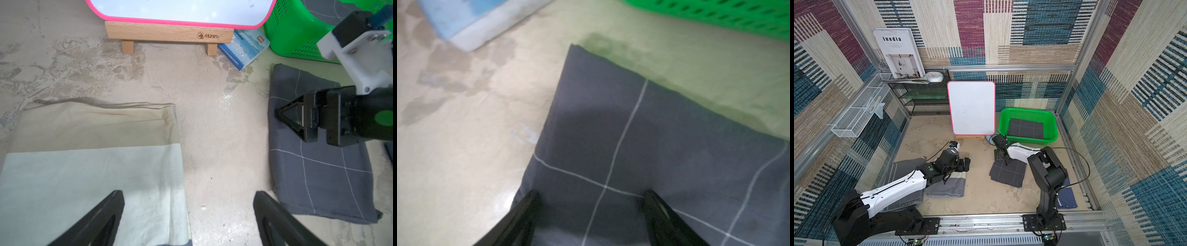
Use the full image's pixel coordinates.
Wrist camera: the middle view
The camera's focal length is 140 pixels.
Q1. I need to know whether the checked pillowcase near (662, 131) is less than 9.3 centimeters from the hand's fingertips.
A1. Yep

